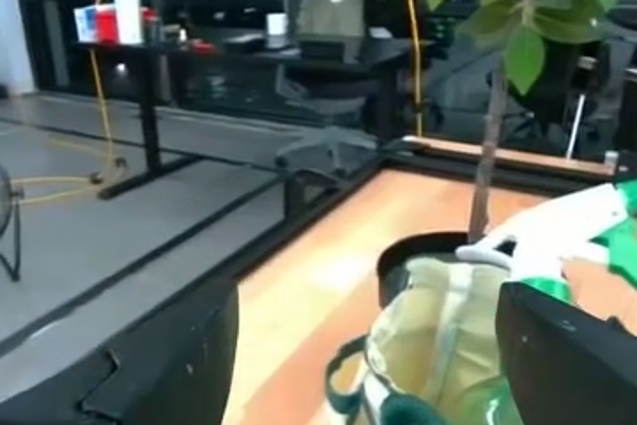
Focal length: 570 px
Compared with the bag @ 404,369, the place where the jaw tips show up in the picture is higher.
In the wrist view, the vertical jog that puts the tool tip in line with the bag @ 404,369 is 9.1 cm down.
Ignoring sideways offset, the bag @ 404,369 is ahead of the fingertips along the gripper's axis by 10.7 cm.
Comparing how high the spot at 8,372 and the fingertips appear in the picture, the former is lower.
